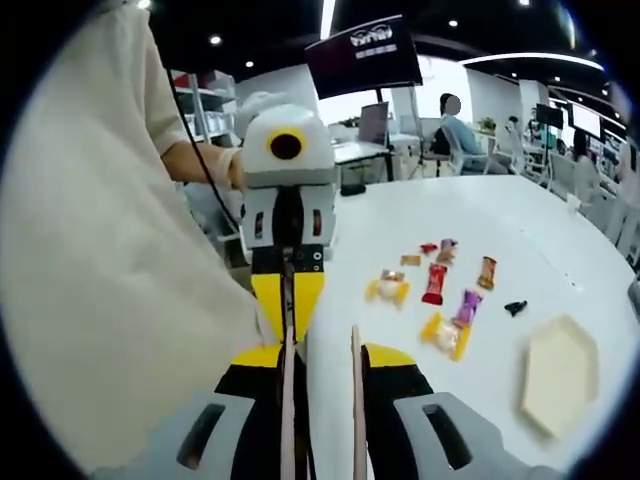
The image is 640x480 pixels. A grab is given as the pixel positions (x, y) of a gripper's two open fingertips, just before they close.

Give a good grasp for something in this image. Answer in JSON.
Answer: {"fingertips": [[423, 280], [448, 285]]}

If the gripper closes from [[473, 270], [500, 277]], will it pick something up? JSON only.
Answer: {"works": true}

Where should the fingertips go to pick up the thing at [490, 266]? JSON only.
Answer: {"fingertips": [[477, 270], [497, 276]]}

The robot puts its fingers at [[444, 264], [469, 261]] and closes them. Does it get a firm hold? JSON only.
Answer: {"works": false, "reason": "slips"}

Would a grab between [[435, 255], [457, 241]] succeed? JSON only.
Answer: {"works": false, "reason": "slips"}

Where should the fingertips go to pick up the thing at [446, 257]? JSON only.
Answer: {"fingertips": [[436, 249], [456, 253]]}

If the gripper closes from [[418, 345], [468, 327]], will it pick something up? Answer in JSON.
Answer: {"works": false, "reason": "finger_hits_object"}

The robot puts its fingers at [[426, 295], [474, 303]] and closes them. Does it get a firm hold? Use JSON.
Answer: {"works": false, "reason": "finger_hits_object"}

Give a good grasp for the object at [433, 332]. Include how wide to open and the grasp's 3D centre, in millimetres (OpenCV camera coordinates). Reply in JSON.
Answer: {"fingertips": [[426, 318], [477, 318]], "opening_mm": 90, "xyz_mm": [202, 111, 273]}

